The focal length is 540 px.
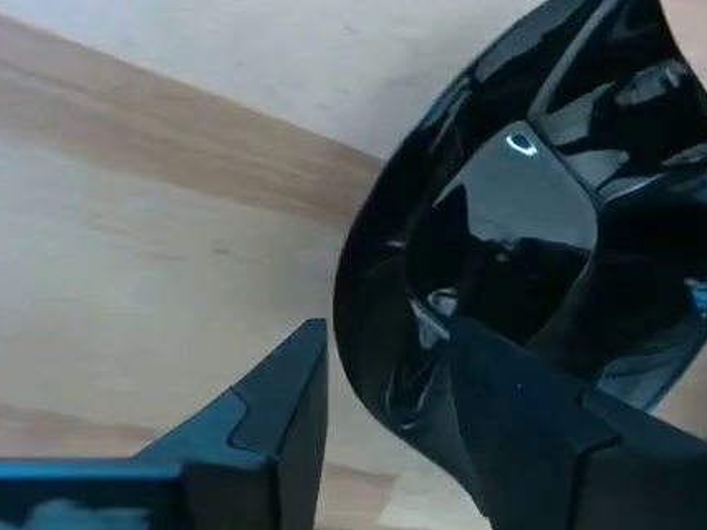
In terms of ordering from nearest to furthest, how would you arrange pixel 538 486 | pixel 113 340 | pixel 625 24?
pixel 538 486, pixel 625 24, pixel 113 340

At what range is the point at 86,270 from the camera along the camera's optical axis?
106mm

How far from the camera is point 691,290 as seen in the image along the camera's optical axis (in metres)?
0.11

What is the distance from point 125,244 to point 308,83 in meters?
0.05

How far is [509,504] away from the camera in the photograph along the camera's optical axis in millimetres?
80

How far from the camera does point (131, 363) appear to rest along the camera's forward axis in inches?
4.47

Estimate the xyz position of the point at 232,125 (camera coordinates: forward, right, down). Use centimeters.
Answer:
(10.5, -2.4, -2.8)

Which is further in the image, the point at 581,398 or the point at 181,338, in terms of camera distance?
the point at 181,338

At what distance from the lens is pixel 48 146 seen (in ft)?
0.32

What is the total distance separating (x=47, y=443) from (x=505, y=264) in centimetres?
10.3

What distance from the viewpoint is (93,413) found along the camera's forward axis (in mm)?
115

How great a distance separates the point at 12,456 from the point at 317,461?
71 millimetres

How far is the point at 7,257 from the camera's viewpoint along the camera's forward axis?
4.03 inches

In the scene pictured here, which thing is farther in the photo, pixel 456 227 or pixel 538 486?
pixel 456 227

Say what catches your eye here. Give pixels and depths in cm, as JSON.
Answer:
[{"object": "glossy black leaf-shaped mini plate", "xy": [550, 224], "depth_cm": 10.9}]

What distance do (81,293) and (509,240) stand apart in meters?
0.09

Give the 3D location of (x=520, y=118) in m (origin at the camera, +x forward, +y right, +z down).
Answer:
(0.099, 0.031, -0.027)

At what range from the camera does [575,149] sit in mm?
104
